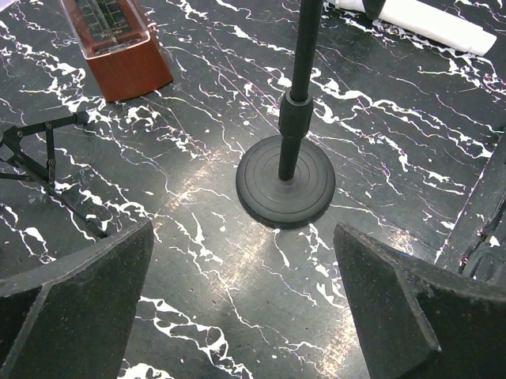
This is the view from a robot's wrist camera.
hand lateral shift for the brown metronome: left by 15 cm
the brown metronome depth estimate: 35 cm
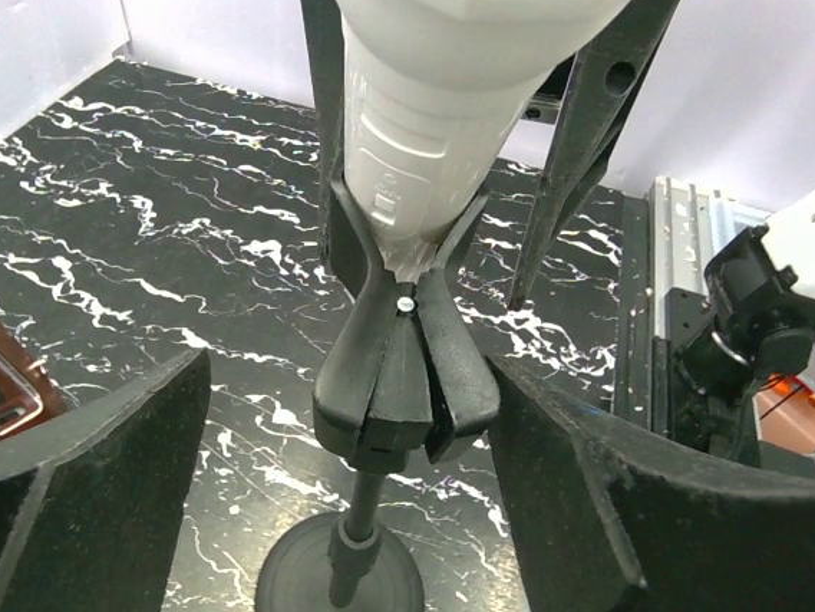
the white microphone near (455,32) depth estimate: 8 cm
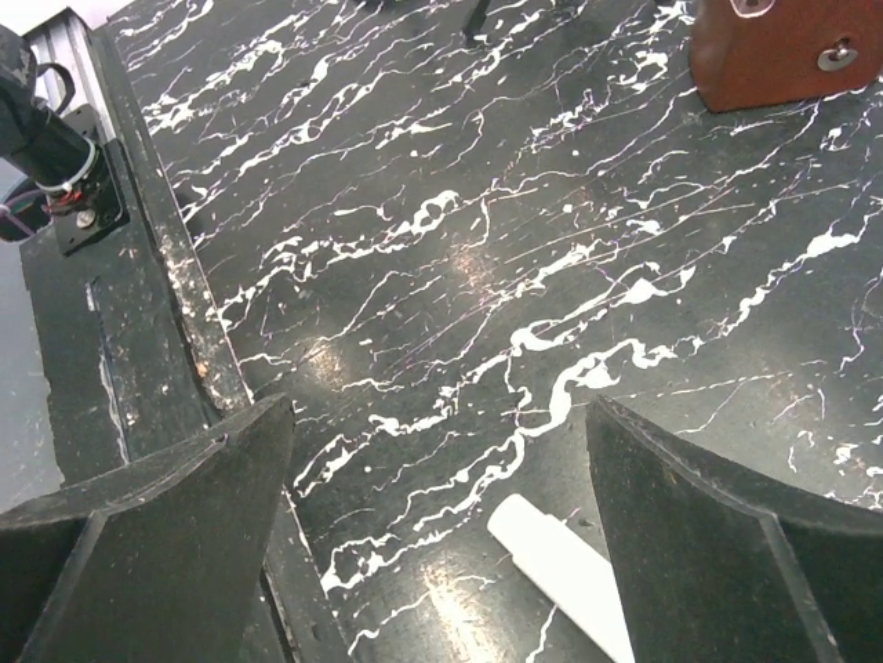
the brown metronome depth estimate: 33 cm
